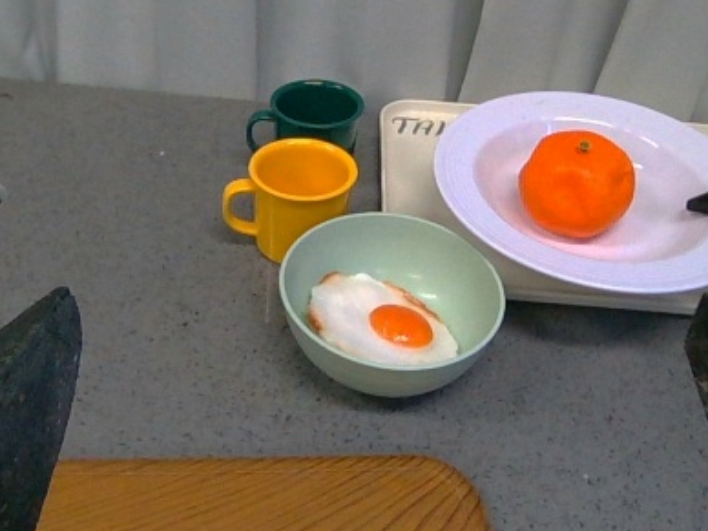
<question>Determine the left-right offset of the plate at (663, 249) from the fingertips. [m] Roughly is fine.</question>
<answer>0.21 metres to the right</answer>
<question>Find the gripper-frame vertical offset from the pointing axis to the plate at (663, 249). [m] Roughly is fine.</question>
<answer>0.20 metres down</answer>
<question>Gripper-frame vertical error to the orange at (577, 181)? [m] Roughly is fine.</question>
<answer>0.17 metres down</answer>
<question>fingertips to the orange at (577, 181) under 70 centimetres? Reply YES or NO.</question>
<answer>YES</answer>
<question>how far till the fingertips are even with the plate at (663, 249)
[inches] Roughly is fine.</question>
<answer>12 inches</answer>
